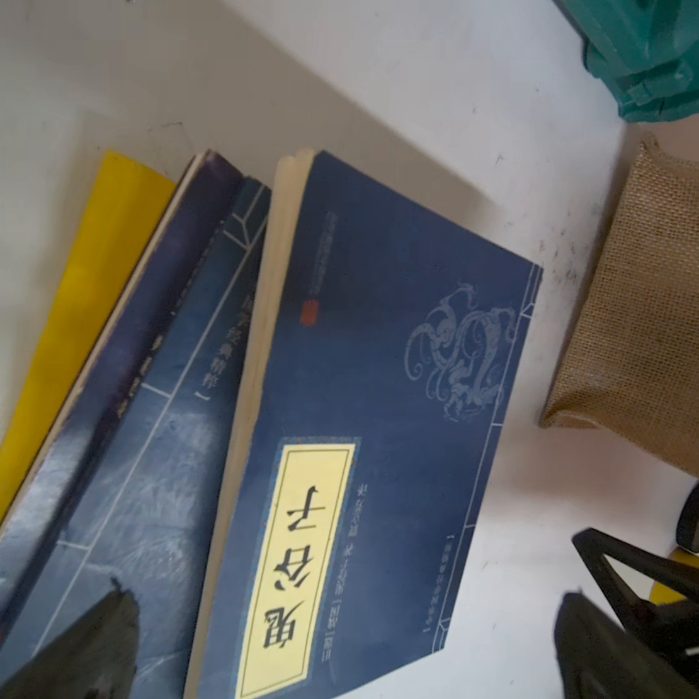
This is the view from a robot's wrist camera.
Q1. Please state the horizontal and vertical adjustment that aligns the gripper's axis with the yellow cover at (132,193). [cm]
A1. left: 6.7 centimeters, up: 7.7 centimeters

Q2. How far do the fingertips need to slide left or right to match up with the yellow title label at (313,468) in cm?
A2. left: 1.2 centimeters

Q3. gripper pushed 10 centimeters where it points... still short of the yellow title label?
A3. no

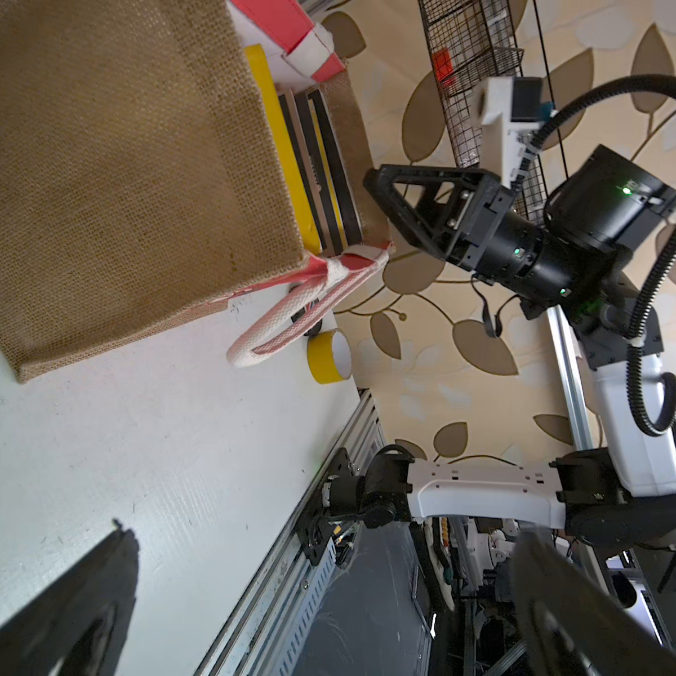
Q4. Please state the horizontal and vertical adjustment that aligns the gripper's axis with the yellow book at (306,207). [cm]
A4. left: 1.7 centimeters, up: 3.1 centimeters

Q5. gripper pushed 20 centimeters where it points... still short of the yellow book at (306,207)?
A5. yes

